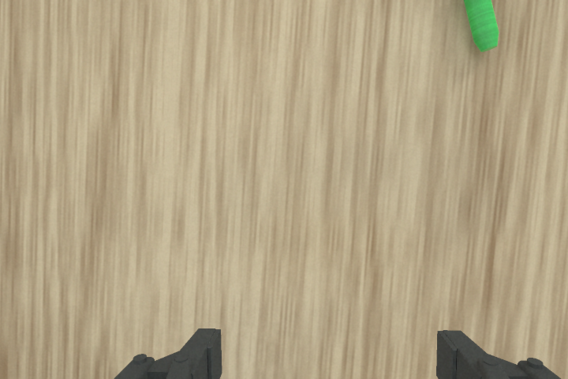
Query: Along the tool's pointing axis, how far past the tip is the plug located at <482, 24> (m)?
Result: about 0.059 m
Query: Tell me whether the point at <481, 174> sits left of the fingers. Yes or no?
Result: no
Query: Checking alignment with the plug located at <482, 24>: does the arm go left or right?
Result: right
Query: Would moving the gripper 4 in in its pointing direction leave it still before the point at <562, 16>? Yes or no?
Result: no
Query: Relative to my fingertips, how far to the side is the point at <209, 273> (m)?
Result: left by 0.071 m
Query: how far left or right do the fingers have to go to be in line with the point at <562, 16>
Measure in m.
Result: right by 0.140 m
